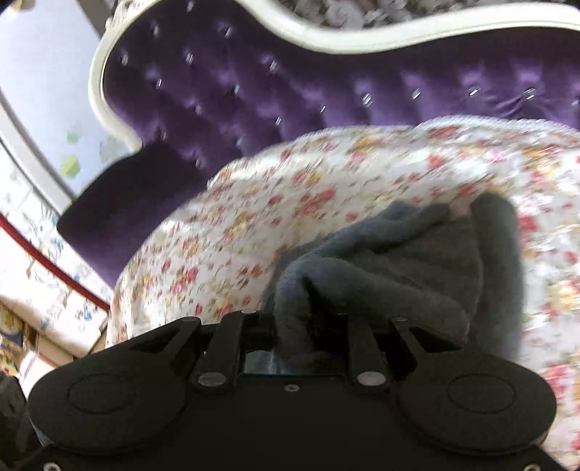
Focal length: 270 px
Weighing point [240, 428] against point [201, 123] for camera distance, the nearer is point [240, 428].
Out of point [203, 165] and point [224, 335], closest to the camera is point [224, 335].
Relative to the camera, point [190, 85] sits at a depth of 0.47m.
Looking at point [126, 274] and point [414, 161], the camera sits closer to point [414, 161].
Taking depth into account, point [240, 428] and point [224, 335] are 0.04m apart.
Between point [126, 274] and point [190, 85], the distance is 0.40m.
